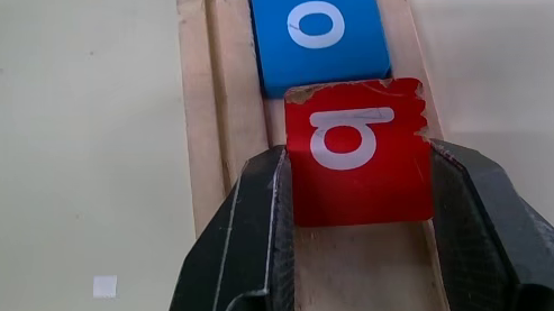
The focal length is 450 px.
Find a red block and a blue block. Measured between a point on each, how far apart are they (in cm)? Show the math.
Red block: at (359, 149), depth ≈ 9.2 cm
Blue block: at (316, 18), depth ≈ 10.9 cm
Difference in the image plane ≈ 3.2 cm
Depth difference = 10.9 - 9.2 = 1.7 cm
Distance = √(difference in the image plane² + depth difference²) = √(3.2² + 1.7²) = 3.6 cm
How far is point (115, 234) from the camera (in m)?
0.10
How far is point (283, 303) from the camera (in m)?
0.07
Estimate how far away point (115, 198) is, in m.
0.10
